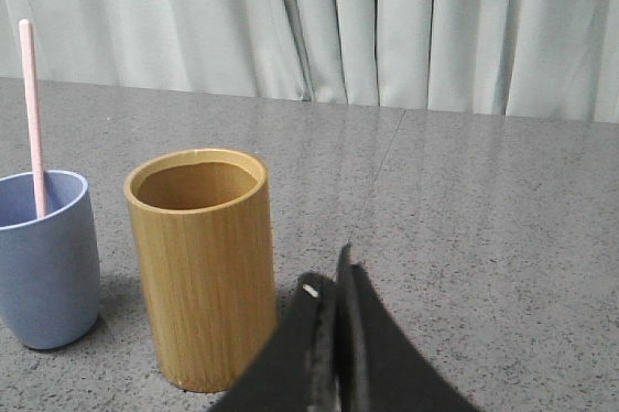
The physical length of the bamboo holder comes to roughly 15.0 centimeters.
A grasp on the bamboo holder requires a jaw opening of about 7.6 centimeters.
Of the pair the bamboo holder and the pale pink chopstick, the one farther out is the pale pink chopstick.
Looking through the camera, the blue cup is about 33.4 centimeters away.
